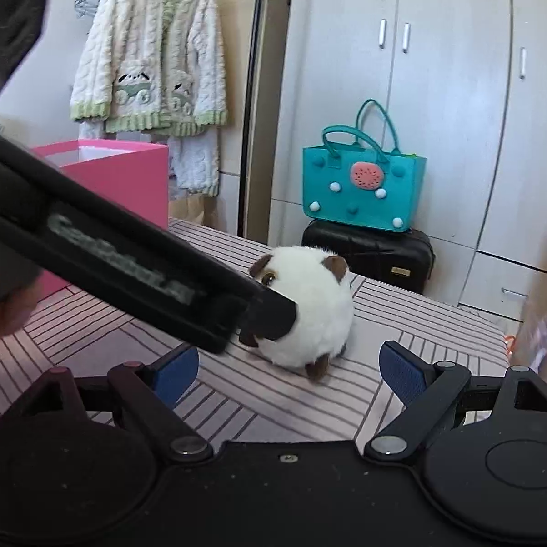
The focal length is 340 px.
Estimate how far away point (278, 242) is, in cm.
121.9
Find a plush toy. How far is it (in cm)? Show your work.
Location: (314, 315)
Edge pixels: (292, 370), (305, 246)
Size in the image = sqrt((305 - 292)**2 + (370 - 246)**2) = 125 px
True size ~ 7.7 cm
Distance from the camera = focal length * true size / size in the image = 340 * 7.7 / 125 = 20.9 cm
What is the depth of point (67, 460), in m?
0.045
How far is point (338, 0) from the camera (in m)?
0.805
